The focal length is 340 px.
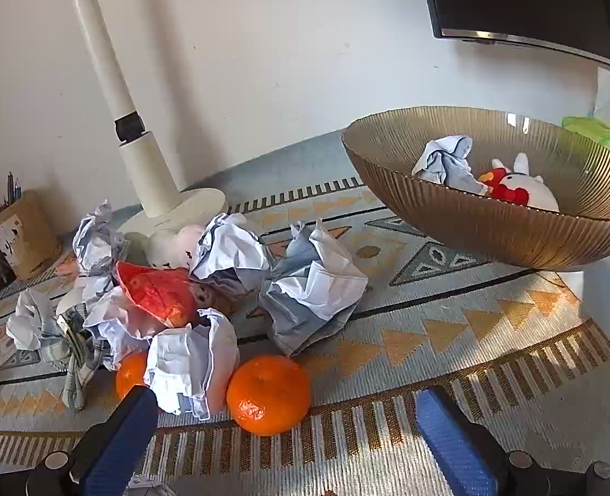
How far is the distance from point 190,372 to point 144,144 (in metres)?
0.304

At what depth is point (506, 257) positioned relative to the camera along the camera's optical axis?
17.1 centimetres

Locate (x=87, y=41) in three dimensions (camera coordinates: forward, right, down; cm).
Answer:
(26.5, -23.3, -24.5)

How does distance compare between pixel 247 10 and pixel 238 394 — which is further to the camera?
pixel 247 10

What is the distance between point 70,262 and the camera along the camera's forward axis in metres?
0.346

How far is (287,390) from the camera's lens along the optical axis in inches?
5.45

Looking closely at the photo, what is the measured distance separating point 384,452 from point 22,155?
1.963ft

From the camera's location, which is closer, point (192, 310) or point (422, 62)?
point (192, 310)

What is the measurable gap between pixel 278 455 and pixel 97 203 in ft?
1.537

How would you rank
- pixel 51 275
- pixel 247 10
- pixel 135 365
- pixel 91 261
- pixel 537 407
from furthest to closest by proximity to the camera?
pixel 51 275 > pixel 247 10 > pixel 91 261 > pixel 135 365 > pixel 537 407

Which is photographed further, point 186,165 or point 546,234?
point 186,165

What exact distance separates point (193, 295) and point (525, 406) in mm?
189

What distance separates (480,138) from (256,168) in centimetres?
28.6

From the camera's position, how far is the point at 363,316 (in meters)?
0.205

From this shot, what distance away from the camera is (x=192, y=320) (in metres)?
0.164

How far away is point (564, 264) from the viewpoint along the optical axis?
158mm

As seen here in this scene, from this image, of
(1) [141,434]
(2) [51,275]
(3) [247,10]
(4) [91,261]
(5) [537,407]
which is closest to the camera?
(1) [141,434]

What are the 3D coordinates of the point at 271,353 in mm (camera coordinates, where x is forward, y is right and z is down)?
(194, -20, 63)

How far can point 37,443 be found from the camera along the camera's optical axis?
0.152m

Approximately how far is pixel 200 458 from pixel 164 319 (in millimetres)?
75

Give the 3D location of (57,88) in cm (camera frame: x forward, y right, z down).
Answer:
(34.3, -34.2, -24.6)

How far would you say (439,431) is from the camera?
8.5 cm

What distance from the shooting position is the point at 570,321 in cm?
16.0
